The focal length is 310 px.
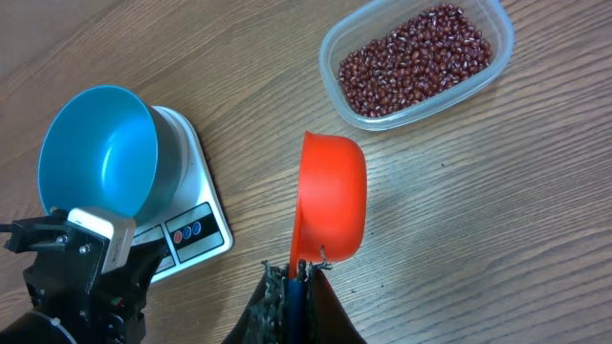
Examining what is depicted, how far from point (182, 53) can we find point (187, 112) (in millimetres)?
91

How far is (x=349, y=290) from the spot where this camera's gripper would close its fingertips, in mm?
259

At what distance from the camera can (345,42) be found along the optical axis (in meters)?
0.313

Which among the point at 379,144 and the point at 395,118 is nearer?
the point at 395,118

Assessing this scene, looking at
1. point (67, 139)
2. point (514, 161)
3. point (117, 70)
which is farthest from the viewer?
point (117, 70)

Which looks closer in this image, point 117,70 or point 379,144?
point 379,144

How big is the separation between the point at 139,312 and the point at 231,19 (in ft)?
1.213

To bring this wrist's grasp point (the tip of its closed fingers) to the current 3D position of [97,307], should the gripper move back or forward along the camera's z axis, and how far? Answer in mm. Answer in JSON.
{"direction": "forward", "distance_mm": 140}

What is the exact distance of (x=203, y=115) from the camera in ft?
1.369

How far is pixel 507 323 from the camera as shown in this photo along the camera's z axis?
0.286 meters

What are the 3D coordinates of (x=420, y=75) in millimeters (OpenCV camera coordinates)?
(111, -91, 294)

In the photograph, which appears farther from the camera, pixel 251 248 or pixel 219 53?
pixel 219 53

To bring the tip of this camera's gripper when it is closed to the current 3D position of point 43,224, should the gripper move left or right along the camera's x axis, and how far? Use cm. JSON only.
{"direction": "left", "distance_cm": 17.6}

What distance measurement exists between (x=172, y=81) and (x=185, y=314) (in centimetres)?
31.4

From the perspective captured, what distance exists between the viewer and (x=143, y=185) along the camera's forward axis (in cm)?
38.5

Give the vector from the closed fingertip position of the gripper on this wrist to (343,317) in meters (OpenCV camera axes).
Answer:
(0.008, -0.005, -0.031)

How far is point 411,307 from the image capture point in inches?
12.28

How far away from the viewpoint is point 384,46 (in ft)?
1.052

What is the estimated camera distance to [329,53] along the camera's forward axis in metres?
0.300

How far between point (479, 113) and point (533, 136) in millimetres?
53

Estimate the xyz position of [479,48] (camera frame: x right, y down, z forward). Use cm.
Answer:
(16.2, -11.3, 28.3)

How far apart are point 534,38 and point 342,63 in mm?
195

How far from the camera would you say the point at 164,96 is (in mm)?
441

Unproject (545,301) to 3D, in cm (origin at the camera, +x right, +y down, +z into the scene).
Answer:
(22.1, 11.9, 28.0)

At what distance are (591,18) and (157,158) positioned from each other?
0.444m

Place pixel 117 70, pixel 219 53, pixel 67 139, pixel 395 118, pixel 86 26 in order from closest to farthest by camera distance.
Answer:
pixel 395 118, pixel 67 139, pixel 219 53, pixel 117 70, pixel 86 26

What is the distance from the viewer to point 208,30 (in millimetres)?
434
